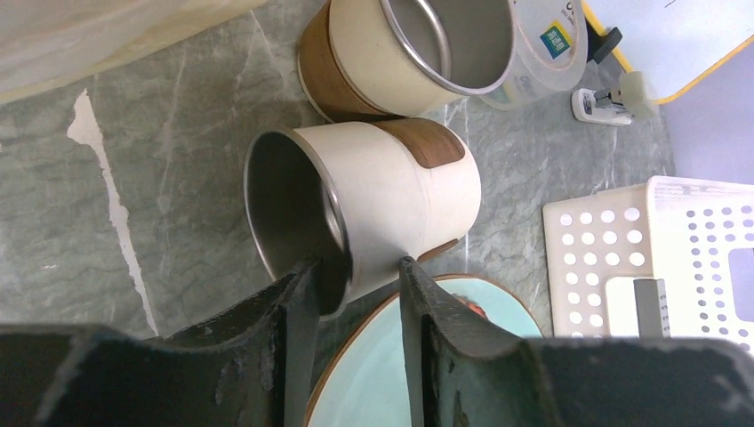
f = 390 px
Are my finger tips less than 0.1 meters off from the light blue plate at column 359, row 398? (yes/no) Yes
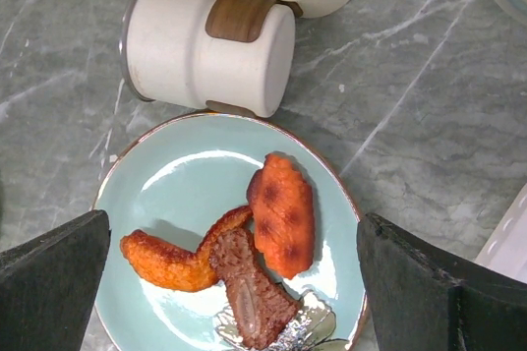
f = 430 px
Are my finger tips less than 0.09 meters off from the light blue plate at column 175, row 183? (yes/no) No
